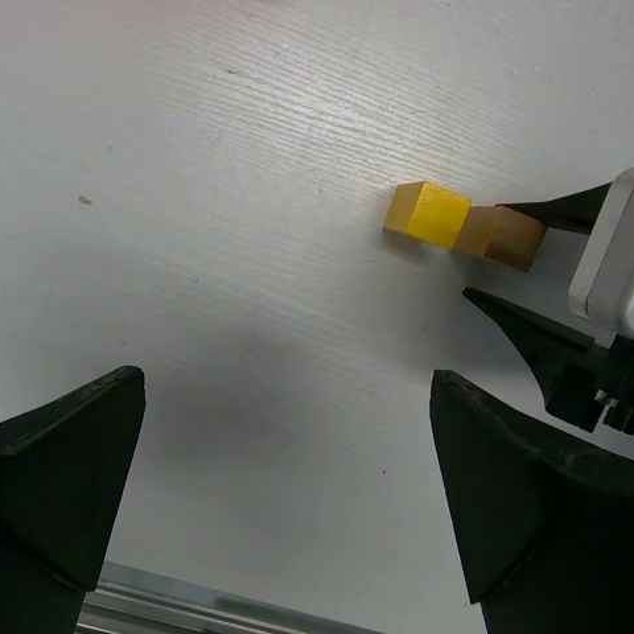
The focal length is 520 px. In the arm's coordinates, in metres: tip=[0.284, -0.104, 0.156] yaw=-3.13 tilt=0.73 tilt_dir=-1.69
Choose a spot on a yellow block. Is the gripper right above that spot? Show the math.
Yellow block: at (428, 211)
Going straight down, the gripper lands at: (268, 309)
Gap right in the image ≈ 0.072 m
Gap up in the image ≈ 0.051 m
Image right, in the arm's axes = (cos(yaw), sin(yaw)) = (cos(-3.13), sin(-3.13)) = (-1.000, -0.012)
Image up, in the arm's axes = (-sin(yaw), cos(yaw)) = (0.012, -1.000)
Move = gap right · image right + gap up · image up = 0.072 · (-1.000, -0.012) + 0.051 · (0.012, -1.000) = (-0.071, -0.052) m
Goal = tip + move = (0.284, -0.104) + (-0.071, -0.052) = (0.213, -0.156) m
Length of the move = √((-0.071)² + (-0.052)²) = 0.088 m
Lined up (within 0.02 m)? 0.088 ≥ 0.02, so no
